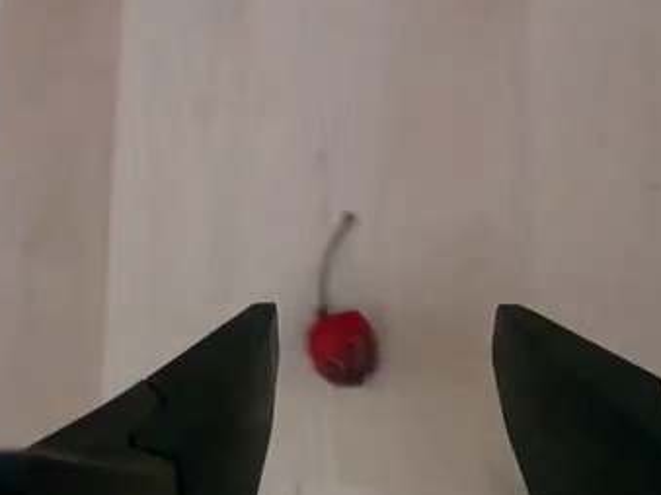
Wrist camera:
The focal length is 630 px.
(1) In gripper-forward terms, how far away is the red cherry seen at [342, 345] from the tips?
(A) 3.5 cm
(B) 6.6 cm
Solution: B
(2) Relative to the gripper, how far over to the left or right is the red cherry seen at [342, 345]? Measure in cm.
Solution: left 0.8 cm
